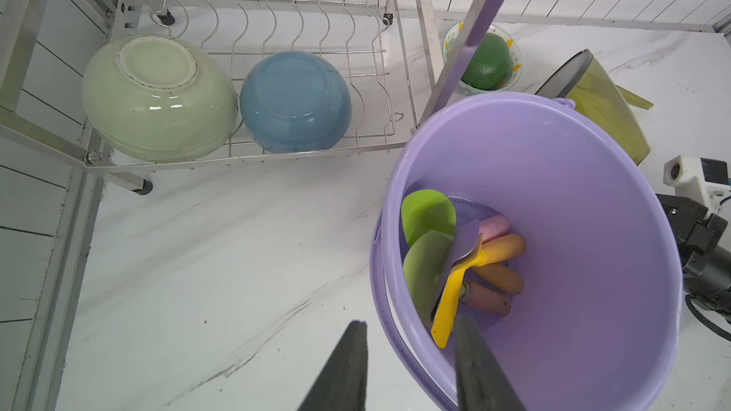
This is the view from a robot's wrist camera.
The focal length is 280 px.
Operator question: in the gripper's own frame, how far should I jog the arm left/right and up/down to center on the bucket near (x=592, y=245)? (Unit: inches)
The in-plane displacement from the gripper axis to the bucket near (x=592, y=245) amounts to 6.8 in to the right and 3.2 in down.

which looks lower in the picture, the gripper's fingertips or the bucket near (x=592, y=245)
The gripper's fingertips are lower in the picture.

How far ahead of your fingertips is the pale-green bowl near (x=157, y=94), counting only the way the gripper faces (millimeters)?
Something like 160 mm.

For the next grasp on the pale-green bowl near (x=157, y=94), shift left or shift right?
Pretty sure it's left.

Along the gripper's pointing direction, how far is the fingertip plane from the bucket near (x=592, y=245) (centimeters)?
The bucket near (x=592, y=245): 13.4 cm.

